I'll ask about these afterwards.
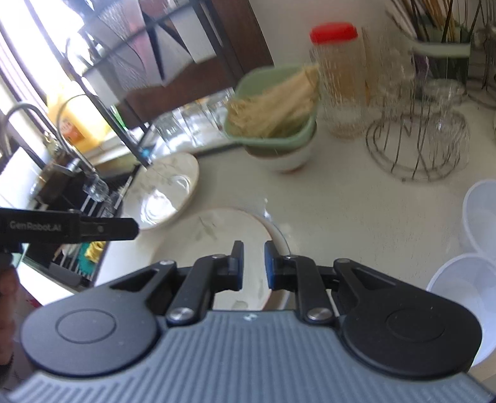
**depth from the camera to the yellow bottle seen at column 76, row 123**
about 66.0 centimeters

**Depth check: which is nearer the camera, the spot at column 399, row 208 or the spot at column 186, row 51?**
the spot at column 399, row 208

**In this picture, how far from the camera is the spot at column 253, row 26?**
about 35.3 centimeters

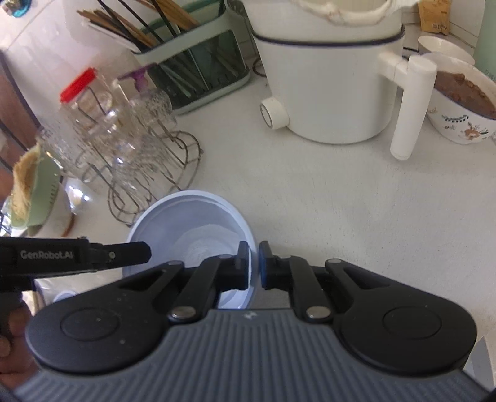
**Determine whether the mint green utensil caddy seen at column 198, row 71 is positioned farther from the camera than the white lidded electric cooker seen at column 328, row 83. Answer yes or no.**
yes

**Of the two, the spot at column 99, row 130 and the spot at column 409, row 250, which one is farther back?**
the spot at column 99, row 130

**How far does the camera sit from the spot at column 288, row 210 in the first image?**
about 34.3 centimeters

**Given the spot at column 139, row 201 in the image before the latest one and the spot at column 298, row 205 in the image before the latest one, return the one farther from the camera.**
the spot at column 139, row 201 in the image before the latest one

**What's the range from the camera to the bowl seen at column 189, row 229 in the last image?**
about 18.5 centimeters

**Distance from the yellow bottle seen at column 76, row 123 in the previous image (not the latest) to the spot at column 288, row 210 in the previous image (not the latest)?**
about 81.8 centimeters

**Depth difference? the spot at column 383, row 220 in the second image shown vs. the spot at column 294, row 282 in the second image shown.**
about 12.6 centimeters

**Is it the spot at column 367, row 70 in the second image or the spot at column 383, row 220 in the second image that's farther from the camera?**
the spot at column 383, row 220 in the second image

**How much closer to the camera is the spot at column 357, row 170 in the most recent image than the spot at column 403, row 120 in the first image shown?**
11.1 centimeters

